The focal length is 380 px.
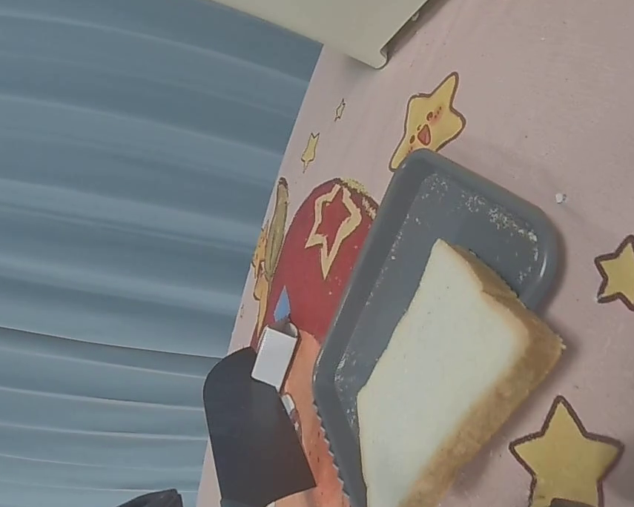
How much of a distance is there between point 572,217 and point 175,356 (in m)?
1.20

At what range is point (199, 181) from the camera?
0.95 metres

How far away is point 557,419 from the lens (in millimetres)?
93

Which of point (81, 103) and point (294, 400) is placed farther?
point (81, 103)

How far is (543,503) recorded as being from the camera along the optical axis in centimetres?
8.7

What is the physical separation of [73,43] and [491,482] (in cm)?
101.2

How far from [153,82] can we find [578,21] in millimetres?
884

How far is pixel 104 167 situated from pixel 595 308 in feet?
3.27

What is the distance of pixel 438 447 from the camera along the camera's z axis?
0.09 metres

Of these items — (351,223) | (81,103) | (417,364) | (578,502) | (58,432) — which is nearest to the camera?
(578,502)

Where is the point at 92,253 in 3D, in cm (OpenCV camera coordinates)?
(-60.0, -1.5, 97.2)

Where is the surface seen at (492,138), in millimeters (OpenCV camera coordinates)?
(70, -49, 147)

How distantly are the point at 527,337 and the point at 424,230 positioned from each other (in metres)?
0.09

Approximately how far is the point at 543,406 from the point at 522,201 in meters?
0.07

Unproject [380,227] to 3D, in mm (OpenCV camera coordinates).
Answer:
(31, -13, 194)

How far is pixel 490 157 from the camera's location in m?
0.15

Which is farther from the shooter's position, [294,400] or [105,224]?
[105,224]

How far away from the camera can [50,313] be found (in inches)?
38.72

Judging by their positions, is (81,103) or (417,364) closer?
(417,364)

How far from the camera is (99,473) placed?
4.434 ft

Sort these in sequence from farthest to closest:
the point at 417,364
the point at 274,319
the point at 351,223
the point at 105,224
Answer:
the point at 105,224 > the point at 274,319 > the point at 351,223 > the point at 417,364

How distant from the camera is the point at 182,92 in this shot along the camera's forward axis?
83.7cm

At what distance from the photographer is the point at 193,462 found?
1452 millimetres
